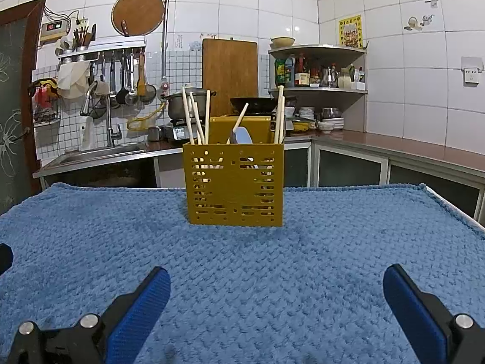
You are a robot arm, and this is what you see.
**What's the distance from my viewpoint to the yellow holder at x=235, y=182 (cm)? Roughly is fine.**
~38 cm.

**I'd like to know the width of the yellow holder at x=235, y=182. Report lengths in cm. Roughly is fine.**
~15 cm.

